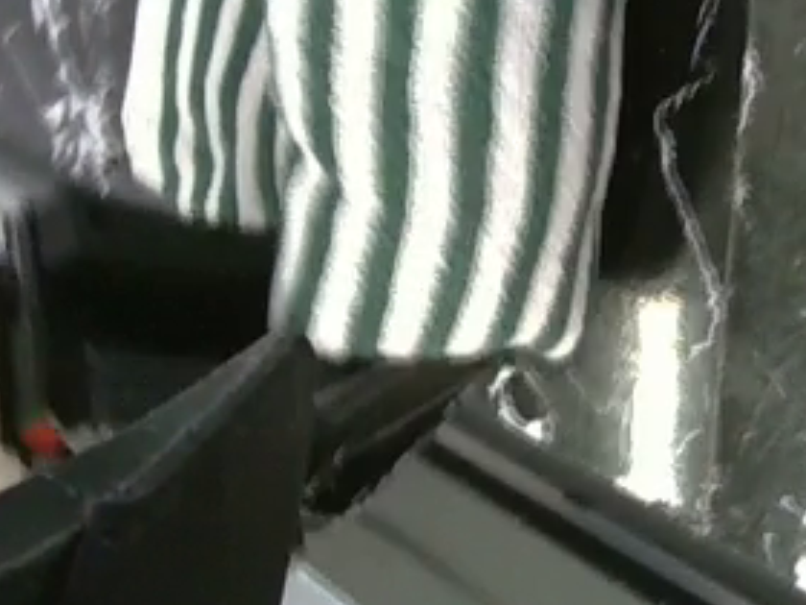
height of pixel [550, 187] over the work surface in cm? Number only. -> 4.7
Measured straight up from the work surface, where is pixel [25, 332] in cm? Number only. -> 13.1
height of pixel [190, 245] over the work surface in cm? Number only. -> 8.6
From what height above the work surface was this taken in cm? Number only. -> 21.0
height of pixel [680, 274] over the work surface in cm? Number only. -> 0.0
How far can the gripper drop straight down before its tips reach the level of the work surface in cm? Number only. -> 11.9
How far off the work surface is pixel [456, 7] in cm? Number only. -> 6.3
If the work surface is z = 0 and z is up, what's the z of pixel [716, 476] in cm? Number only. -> 0.0
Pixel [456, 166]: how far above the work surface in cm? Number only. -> 6.3
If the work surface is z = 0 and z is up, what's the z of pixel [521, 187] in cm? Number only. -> 5.3
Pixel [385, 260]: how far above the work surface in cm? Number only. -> 7.1
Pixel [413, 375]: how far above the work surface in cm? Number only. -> 5.6
